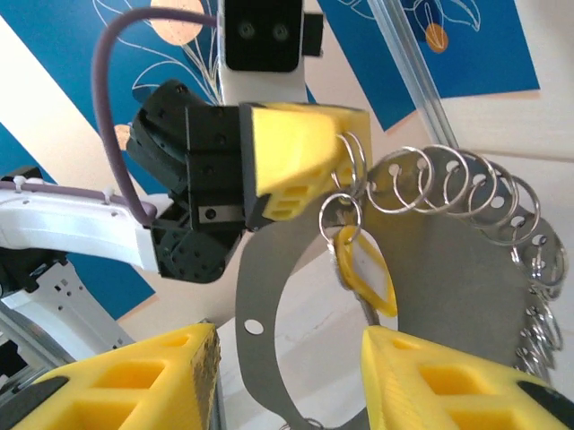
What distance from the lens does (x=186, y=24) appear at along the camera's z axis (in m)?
0.68

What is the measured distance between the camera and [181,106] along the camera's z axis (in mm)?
252

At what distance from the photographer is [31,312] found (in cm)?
39.8

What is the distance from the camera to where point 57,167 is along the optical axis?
682mm

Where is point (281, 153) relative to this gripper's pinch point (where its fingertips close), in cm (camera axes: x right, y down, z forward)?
(-0.3, -5.6, 3.4)

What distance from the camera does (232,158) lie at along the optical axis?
0.19m

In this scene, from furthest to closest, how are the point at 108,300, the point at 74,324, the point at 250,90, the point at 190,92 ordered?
the point at 108,300
the point at 74,324
the point at 190,92
the point at 250,90

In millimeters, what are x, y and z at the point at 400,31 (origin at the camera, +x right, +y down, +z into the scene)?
(250, -397, 757)

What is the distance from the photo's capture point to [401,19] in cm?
74.6

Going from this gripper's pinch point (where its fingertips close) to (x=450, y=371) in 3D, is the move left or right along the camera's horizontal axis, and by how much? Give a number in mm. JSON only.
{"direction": "right", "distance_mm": 32}

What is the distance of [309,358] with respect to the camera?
54.7cm

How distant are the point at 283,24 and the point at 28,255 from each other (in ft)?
1.23

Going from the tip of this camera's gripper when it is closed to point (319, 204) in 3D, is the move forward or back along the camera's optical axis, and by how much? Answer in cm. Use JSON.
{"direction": "forward", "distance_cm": 6.2}

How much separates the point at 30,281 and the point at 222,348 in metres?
0.41

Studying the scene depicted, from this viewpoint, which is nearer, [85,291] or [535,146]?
[85,291]

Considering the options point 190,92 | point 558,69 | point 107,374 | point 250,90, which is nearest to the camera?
point 107,374

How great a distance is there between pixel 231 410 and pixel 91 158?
53.4 cm

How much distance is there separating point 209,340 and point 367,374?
0.04 metres

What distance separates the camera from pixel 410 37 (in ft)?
2.50

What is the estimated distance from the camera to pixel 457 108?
77.7 cm

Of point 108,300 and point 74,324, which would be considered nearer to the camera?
point 74,324

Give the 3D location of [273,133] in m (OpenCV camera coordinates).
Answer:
(-0.004, -0.030, 0.130)

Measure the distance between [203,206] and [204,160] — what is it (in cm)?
2.5

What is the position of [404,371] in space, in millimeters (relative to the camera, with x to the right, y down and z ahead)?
(23, 30, 67)

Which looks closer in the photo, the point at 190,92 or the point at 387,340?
the point at 387,340

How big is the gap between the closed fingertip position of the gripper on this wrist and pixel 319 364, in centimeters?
47.4
